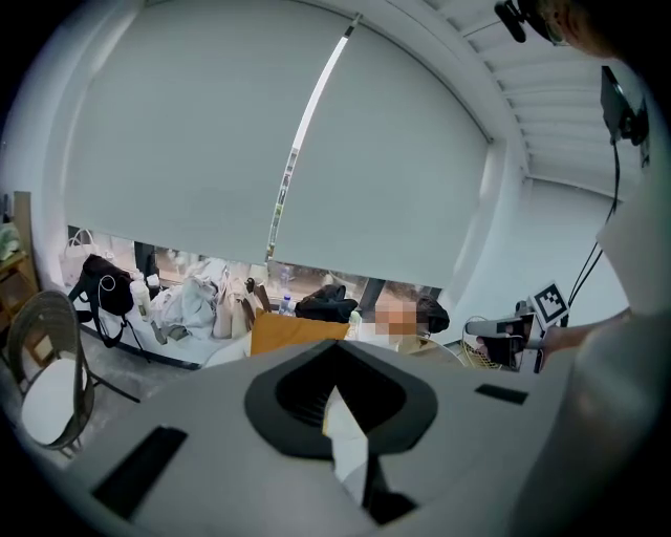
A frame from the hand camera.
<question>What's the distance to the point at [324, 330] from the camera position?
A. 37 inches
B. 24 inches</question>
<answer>B.</answer>
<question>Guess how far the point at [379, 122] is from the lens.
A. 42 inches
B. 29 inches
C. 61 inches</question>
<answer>B.</answer>
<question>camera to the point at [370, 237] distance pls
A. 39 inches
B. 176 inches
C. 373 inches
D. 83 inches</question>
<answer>A.</answer>
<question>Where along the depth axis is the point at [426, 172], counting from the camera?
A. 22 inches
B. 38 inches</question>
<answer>B.</answer>
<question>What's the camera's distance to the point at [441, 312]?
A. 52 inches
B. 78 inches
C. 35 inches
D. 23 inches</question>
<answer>A.</answer>
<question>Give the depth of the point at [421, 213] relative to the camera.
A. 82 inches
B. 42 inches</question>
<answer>B.</answer>
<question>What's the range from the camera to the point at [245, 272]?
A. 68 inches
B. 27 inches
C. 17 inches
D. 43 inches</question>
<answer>D.</answer>
